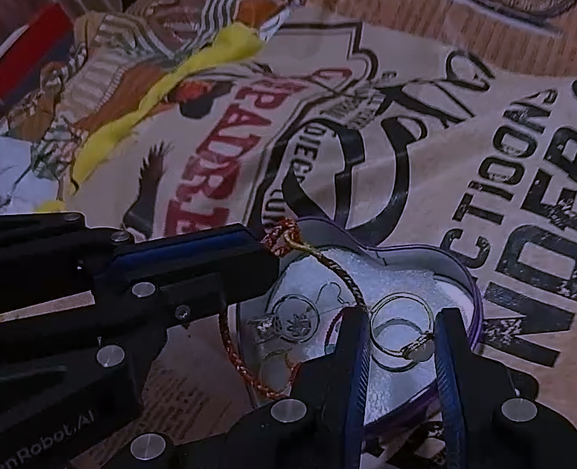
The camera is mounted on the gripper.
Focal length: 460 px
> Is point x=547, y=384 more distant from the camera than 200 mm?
No.
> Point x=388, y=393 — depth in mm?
158 mm.
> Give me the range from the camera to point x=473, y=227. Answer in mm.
200 mm.
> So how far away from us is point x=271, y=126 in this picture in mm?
273 mm.
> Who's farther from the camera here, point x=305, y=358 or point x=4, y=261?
Point x=305, y=358.
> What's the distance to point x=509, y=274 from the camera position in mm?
184 mm.
